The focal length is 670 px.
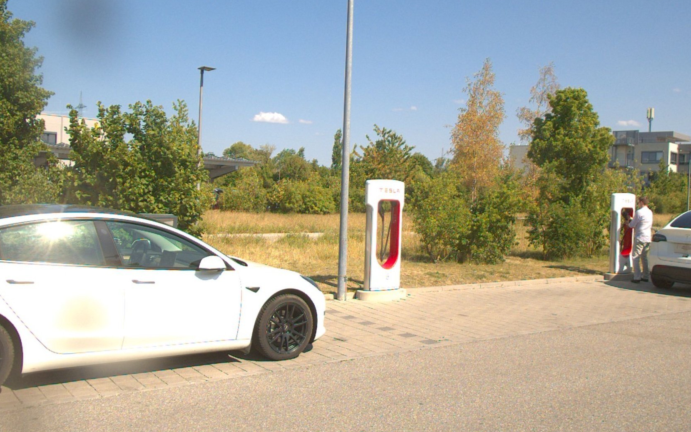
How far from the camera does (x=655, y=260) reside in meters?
13.5

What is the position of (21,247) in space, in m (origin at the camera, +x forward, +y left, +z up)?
(5.38, 2.62, -0.24)

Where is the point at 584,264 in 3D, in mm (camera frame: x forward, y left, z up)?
(16737, -5887, -1129)

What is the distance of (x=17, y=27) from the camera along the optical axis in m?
12.2

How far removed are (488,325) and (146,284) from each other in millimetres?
4972

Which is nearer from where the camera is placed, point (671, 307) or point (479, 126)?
point (671, 307)

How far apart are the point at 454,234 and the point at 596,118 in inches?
484

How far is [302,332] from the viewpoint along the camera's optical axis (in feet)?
22.6

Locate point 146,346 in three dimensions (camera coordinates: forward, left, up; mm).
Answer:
(5890, 1746, -1088)

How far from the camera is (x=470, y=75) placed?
39.4 meters

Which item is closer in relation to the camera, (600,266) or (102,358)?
(102,358)

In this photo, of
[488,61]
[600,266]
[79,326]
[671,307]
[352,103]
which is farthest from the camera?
[488,61]

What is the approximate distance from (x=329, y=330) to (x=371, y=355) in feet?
1.76

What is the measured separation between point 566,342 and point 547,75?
34869 millimetres

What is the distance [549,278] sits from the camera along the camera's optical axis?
45.2 feet

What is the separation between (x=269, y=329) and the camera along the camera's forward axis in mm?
6560

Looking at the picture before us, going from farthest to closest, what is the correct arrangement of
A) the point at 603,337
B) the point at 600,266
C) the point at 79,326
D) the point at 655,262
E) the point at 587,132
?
the point at 587,132
the point at 600,266
the point at 655,262
the point at 603,337
the point at 79,326

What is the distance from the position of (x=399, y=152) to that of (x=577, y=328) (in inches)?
1327

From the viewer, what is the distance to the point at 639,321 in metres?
9.69

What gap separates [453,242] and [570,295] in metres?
3.58

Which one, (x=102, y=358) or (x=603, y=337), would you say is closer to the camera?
(x=102, y=358)

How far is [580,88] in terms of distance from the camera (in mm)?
24884

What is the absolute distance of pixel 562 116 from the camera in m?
24.8
